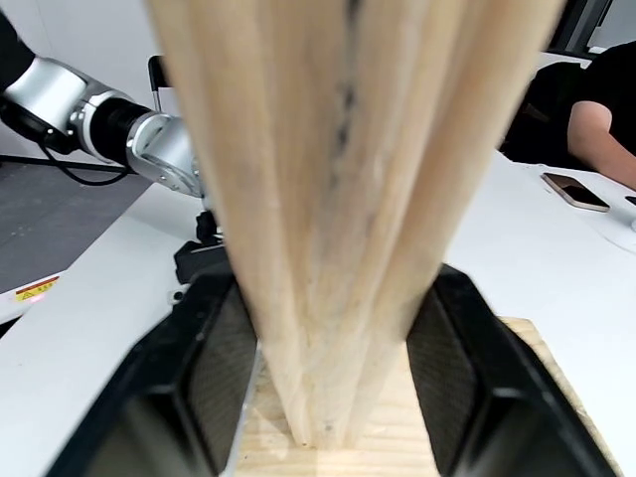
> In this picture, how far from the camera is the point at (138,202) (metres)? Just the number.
0.390
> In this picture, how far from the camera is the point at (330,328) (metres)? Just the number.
0.074
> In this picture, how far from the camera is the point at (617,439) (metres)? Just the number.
0.187
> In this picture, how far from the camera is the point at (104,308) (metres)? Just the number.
0.254
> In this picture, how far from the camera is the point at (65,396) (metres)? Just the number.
0.196
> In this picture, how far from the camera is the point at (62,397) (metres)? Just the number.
0.195
